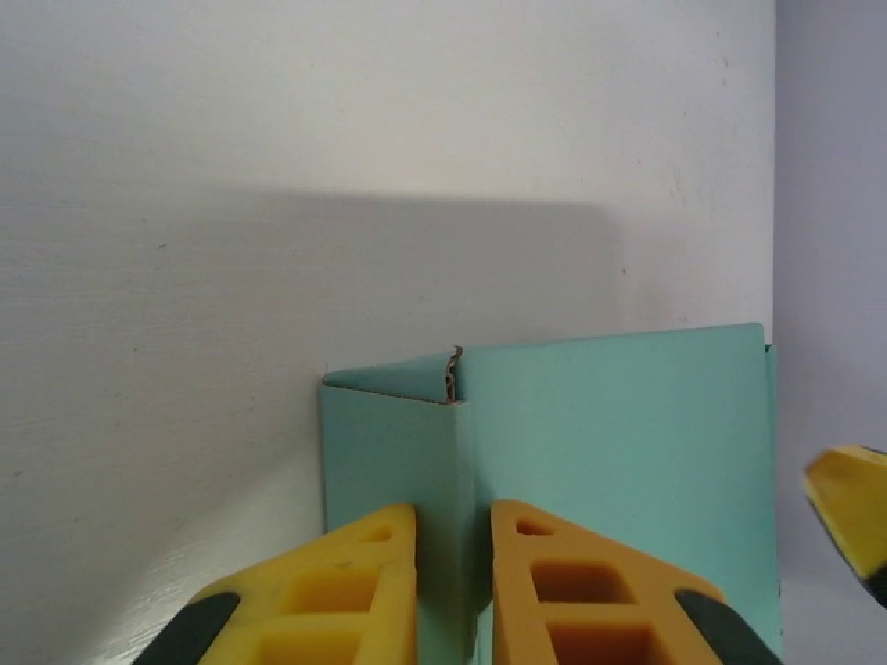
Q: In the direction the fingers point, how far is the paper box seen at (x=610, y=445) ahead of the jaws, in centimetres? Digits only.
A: 1.8
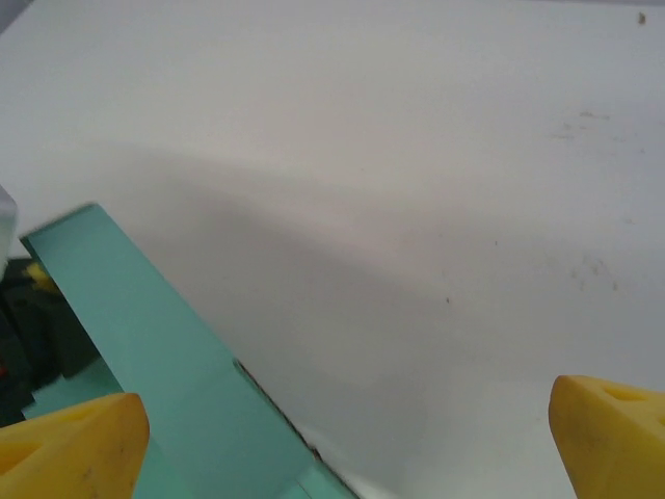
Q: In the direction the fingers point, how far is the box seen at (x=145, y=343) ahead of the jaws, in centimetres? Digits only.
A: 6.5
